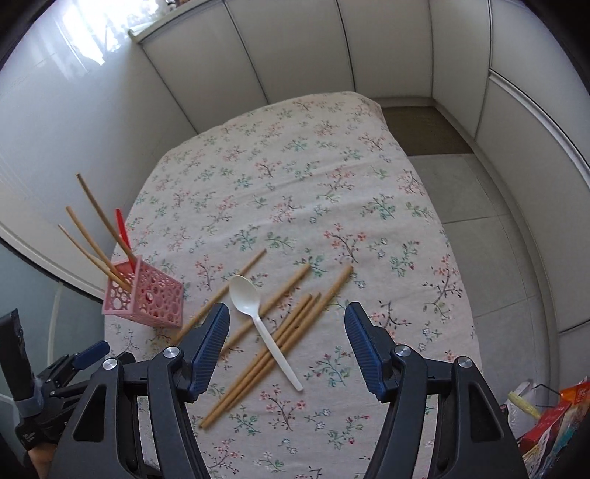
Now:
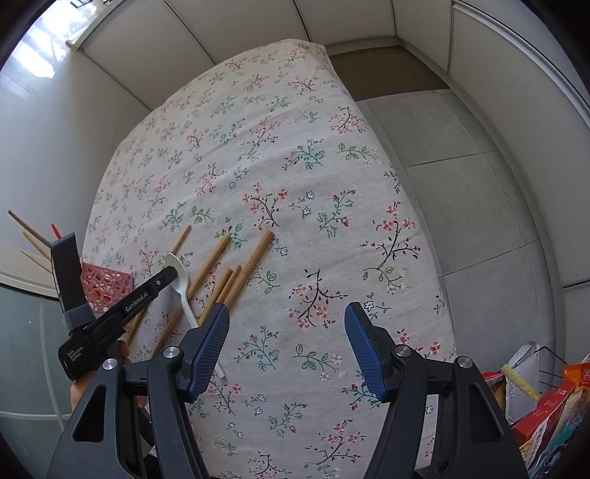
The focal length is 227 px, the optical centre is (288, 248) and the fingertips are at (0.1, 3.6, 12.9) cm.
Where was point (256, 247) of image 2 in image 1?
[338, 278]
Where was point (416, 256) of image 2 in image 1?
[460, 296]
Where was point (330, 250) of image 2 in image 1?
[399, 286]
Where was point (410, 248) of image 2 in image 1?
[456, 289]
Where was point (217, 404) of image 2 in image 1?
[274, 420]
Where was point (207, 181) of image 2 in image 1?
[283, 211]
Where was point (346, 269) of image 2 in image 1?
[410, 302]
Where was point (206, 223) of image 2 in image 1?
[284, 250]
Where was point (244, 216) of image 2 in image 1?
[325, 250]
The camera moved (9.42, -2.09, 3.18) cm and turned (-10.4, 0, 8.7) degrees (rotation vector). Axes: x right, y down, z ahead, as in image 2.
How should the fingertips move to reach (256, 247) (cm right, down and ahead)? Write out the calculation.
In image 1: (338, 278)
Lens distortion: small
Without the rotation = (338, 278) rotated by (10.4, 0, -8.7) degrees = (339, 229)
Parallax in x = 339 - 256 = 83 px
Pixels from centre = 339 - 288 = 51 px
Depth = (focal length × move right - pixels from centre × move ahead) / parallax = (227 × 9.42 - 51 × 3.18) / 83 = (2138.34 - 162.18) / 83 = 1976.16 / 83 = 23.8 cm
Right of the camera = (x - centre x) × depth / focal length = (256 - 288) × 23.8 / 227 = -3.4 cm
Down from the camera = (y - centre y) × depth / focal length = (247 - 248) × 23.8 / 227 = -0.1 cm
From the fingertips = (right, down, depth) - fingertips = (-3.4, -0.1, 23.8) - (0.1, 3.6, 12.9) = (-3.5, -3.7, 10.9) cm
Would closing now pinch that exact spot? no
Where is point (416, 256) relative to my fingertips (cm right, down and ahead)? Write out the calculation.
In image 1: (460, 296)
Lens distortion: too large to triangulate
Estimated depth ≈ 18.4 cm
Right of the camera ≈ 11.8 cm
Down from the camera ≈ 0.7 cm
From the fingertips = (right, down, depth) - fingertips = (11.8, 0.7, 18.4) - (0.1, 3.6, 12.9) = (11.7, -2.9, 5.5) cm
Would closing now pinch that exact spot? no
